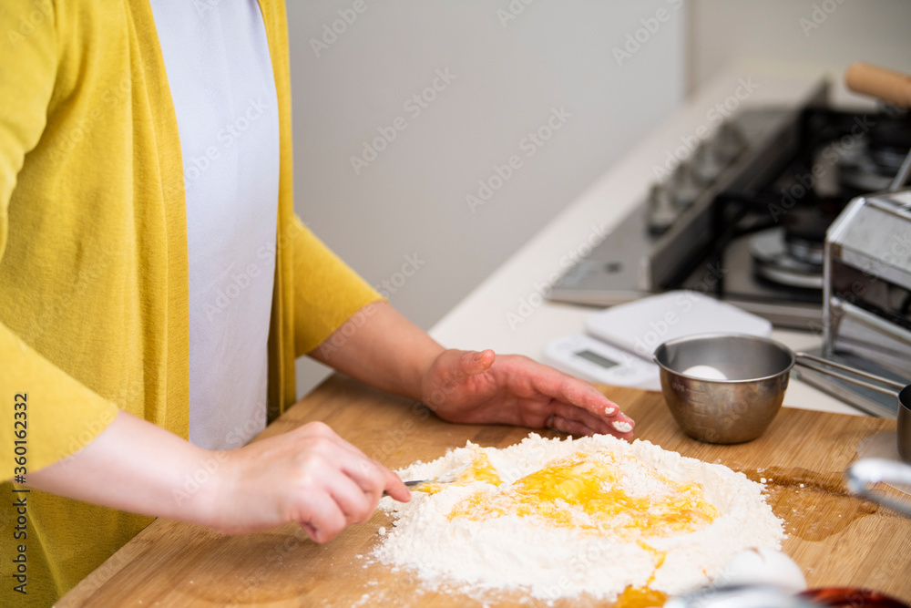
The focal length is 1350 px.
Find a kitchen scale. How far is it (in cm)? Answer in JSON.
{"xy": [642, 334], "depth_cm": 124.1}
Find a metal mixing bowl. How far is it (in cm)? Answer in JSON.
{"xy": [729, 396], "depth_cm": 104.1}
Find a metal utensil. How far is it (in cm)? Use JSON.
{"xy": [424, 482], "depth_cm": 100.9}
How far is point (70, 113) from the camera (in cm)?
89.3
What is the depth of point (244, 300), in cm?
112.7
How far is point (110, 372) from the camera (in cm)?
97.1
